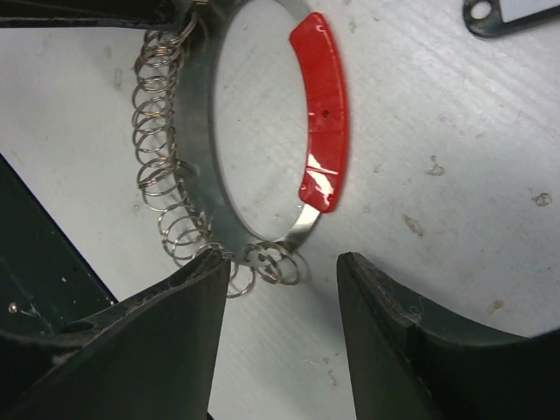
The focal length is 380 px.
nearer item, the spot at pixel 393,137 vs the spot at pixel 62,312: the spot at pixel 393,137
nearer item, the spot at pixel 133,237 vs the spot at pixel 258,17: the spot at pixel 258,17
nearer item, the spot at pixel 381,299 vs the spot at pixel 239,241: the spot at pixel 381,299
